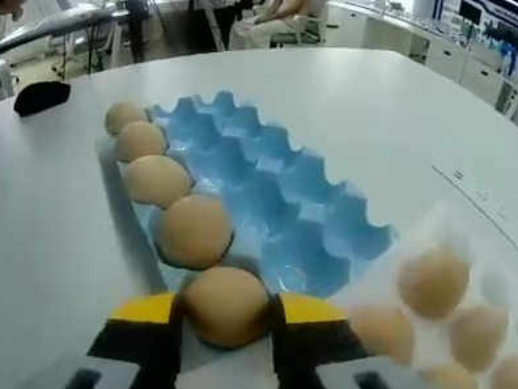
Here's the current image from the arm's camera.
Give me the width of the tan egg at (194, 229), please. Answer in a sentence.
The tan egg at (194, 229) measures 37mm across.

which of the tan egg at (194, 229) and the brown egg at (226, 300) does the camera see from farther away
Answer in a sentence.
For the tan egg at (194, 229) versus the brown egg at (226, 300), the deeper object is the tan egg.

